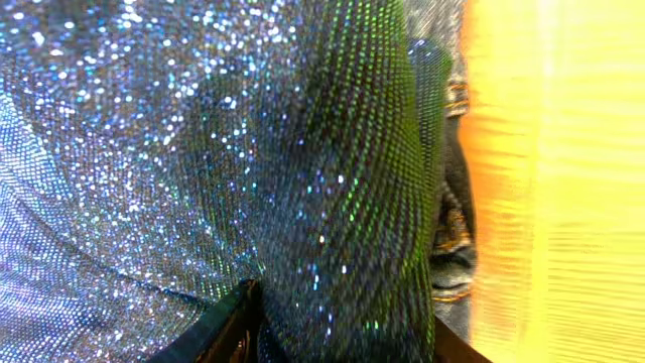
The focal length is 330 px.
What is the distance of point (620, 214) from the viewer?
0.15 m

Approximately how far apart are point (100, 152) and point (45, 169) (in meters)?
0.03

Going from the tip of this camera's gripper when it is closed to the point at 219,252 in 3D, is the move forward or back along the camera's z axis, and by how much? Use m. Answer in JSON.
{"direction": "forward", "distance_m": 0.054}

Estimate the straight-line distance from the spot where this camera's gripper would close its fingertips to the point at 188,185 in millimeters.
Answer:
87

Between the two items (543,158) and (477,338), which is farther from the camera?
(477,338)

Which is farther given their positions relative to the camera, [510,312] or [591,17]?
[510,312]

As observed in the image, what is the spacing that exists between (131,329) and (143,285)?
0.071 ft

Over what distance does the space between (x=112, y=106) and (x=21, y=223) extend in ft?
0.30

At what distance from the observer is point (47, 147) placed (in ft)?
0.52

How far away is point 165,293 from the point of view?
0.16m

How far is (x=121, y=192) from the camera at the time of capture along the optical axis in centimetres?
15.9

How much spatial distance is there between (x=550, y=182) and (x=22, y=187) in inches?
10.48

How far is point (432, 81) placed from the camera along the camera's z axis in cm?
14.9

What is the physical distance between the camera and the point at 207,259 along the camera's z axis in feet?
0.50

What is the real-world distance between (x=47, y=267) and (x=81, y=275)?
21 mm

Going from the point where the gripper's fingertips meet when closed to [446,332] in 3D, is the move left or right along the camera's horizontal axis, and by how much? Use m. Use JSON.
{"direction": "right", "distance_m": 0.025}

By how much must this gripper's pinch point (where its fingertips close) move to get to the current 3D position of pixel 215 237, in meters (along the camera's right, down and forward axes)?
(-0.047, -0.009, 0.053)

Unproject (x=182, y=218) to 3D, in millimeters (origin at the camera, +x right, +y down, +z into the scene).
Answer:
(-64, 18, 154)

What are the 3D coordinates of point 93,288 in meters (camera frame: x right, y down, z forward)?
(-0.119, 0.057, 0.170)

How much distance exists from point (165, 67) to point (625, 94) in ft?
0.67

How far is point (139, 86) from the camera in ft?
0.48

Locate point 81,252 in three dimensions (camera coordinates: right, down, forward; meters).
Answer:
(-0.126, 0.038, 0.171)

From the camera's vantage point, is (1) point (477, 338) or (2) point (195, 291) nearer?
(2) point (195, 291)

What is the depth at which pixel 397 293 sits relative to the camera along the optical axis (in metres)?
0.07

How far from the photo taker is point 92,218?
0.541 feet
